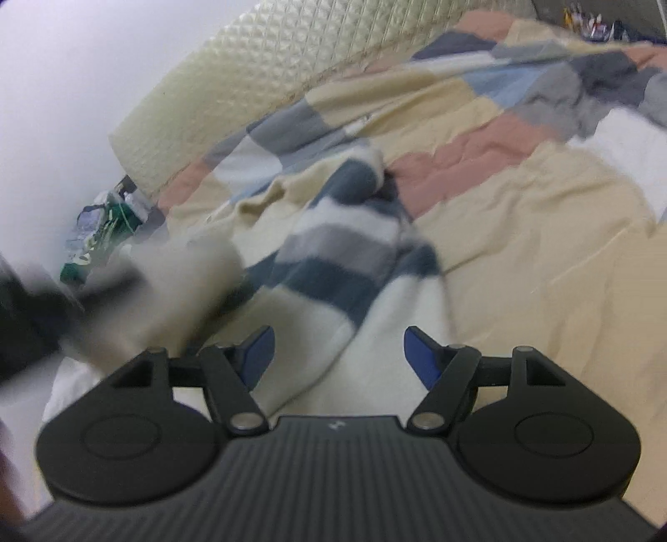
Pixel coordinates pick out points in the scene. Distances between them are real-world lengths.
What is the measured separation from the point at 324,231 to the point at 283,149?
0.50m

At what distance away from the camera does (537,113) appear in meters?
0.37

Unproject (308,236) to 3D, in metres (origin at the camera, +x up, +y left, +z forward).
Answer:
(0.022, 0.030, 0.302)

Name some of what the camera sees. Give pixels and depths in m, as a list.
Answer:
- headboard [259, 79]: 0.948 m
- quilt [542, 234]: 0.240 m
- sweater [334, 267]: 0.266 m

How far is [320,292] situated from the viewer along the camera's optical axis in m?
0.26

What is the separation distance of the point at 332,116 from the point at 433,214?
40.2 centimetres

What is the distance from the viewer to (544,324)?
18.3 cm

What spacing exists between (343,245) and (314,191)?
0.25 meters

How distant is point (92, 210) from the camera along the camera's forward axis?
1.14 m

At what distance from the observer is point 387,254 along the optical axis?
0.886 ft

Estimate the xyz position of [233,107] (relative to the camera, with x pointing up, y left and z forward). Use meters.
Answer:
(0.550, 0.384, 0.993)

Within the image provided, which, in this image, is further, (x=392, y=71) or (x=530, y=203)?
(x=392, y=71)

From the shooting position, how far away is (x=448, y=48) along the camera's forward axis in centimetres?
62.2

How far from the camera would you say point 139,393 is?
57 millimetres

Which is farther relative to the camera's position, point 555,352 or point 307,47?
point 307,47

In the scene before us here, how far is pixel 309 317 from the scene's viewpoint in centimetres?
25.5

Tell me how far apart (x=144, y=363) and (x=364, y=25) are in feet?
3.68

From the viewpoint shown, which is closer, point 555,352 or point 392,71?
point 555,352
